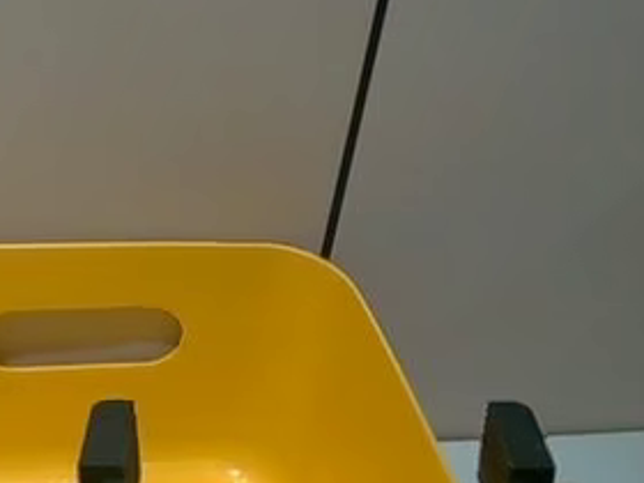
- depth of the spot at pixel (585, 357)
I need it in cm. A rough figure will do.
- about 44 centimeters
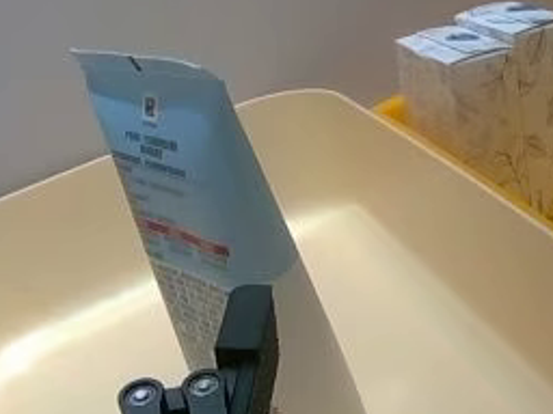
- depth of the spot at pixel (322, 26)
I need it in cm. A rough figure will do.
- about 48 centimeters
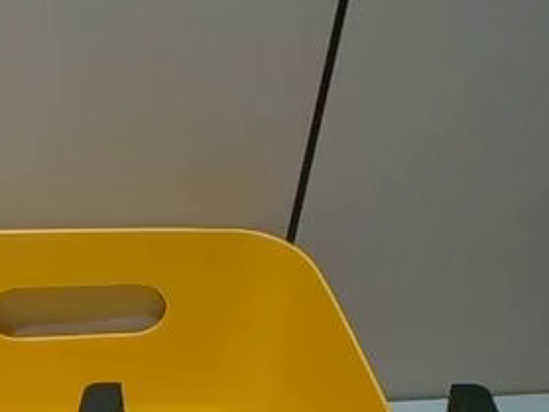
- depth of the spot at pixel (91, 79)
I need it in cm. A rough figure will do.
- about 29 centimeters
